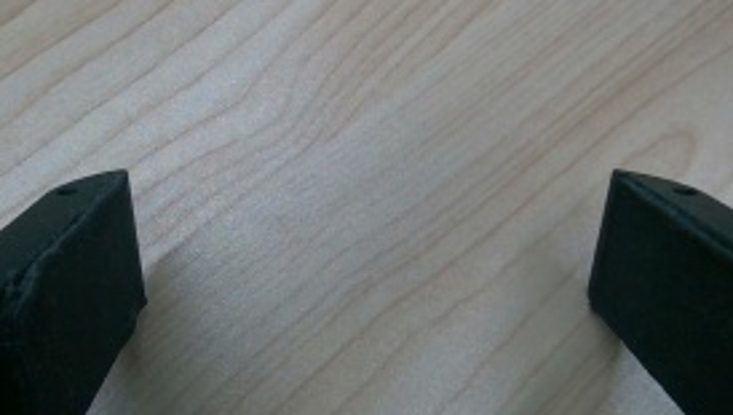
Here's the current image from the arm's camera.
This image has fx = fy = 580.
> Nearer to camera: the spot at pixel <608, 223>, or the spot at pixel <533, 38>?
The spot at pixel <608, 223>.
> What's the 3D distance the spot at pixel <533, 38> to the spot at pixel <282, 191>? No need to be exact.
7 cm.
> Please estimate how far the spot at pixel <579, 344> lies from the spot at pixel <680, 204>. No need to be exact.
3 cm.
